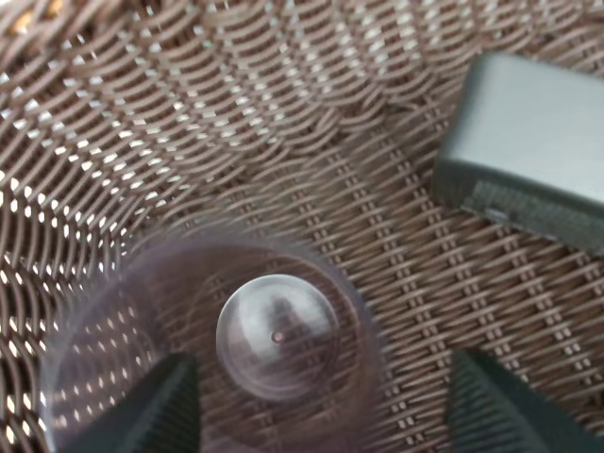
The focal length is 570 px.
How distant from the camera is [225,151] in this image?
0.714 feet

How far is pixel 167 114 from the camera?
194 mm

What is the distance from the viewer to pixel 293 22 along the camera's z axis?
177mm

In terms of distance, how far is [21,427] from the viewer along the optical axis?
16.1 cm

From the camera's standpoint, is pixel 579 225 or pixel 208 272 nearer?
pixel 579 225

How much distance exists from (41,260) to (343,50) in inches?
4.94

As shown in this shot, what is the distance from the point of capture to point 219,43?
173 millimetres

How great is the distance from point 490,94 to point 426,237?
0.071 m

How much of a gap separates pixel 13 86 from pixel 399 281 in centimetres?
13.8

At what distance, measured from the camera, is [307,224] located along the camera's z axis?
21.7cm

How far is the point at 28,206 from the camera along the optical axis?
198 mm

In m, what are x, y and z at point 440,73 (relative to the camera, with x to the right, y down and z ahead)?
(0.049, -0.058, 0.212)

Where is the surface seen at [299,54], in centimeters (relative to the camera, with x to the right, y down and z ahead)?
(-0.2, -5.8, 18.9)

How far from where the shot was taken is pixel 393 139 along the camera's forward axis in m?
0.216

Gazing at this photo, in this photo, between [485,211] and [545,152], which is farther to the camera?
[485,211]

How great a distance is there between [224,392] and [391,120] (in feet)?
0.392

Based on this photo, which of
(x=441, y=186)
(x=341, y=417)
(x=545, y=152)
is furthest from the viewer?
(x=341, y=417)

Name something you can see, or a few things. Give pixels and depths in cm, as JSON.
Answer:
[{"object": "translucent cup", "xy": [274, 330], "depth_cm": 21.4}]
